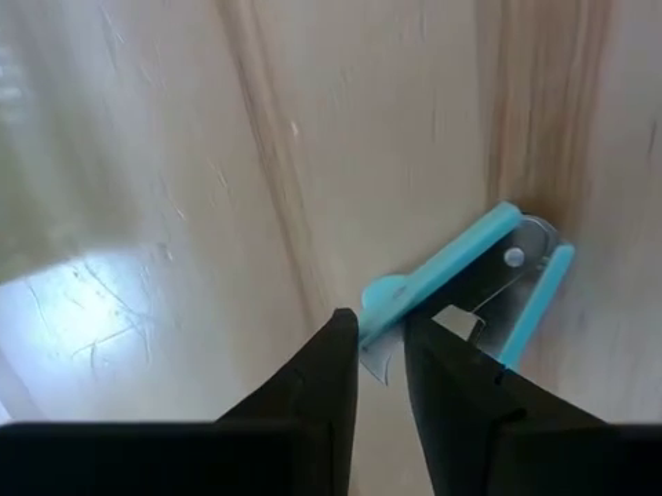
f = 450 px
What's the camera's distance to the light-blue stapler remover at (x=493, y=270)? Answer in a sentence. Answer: The camera sees the light-blue stapler remover at (x=493, y=270) at a depth of 124 mm.
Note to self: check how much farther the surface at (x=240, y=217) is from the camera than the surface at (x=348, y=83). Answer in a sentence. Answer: Seen from the camera, the surface at (x=240, y=217) lies further off than the surface at (x=348, y=83) by about 25 mm.
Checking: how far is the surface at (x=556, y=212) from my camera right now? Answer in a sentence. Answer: The surface at (x=556, y=212) lies at roughly 121 mm from the camera.
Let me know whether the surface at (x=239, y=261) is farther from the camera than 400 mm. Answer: no
